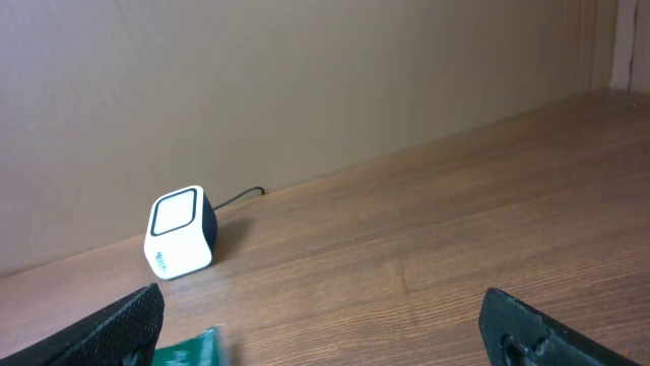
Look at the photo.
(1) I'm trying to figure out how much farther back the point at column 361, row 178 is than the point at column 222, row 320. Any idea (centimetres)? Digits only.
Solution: 20.2
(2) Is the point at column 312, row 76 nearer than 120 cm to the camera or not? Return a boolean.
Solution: True
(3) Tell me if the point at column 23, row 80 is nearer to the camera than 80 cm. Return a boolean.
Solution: True
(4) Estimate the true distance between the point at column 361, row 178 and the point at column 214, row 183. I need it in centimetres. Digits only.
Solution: 28.0
